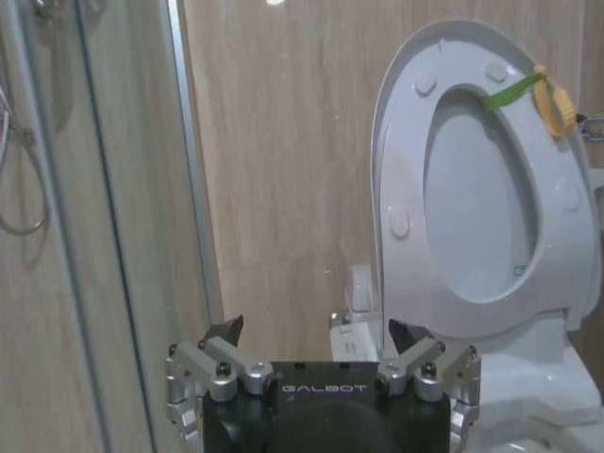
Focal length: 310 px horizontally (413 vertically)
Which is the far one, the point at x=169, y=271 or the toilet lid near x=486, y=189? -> Probably the point at x=169, y=271.
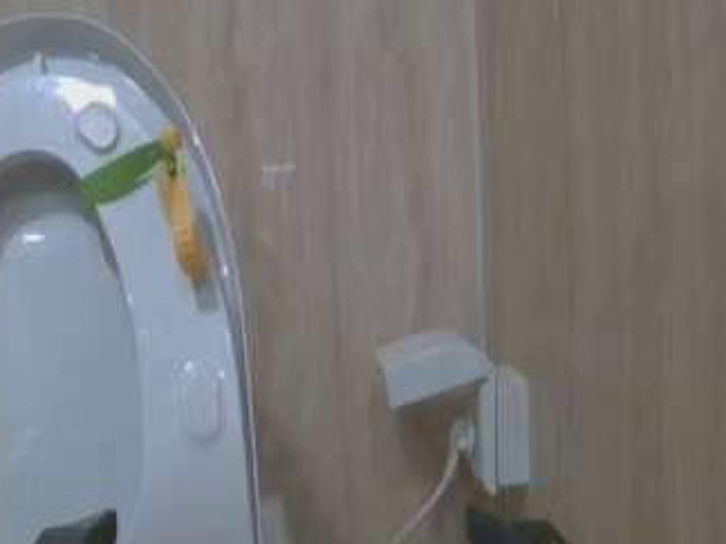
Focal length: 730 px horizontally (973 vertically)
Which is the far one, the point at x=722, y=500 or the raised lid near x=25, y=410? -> Probably the raised lid near x=25, y=410.
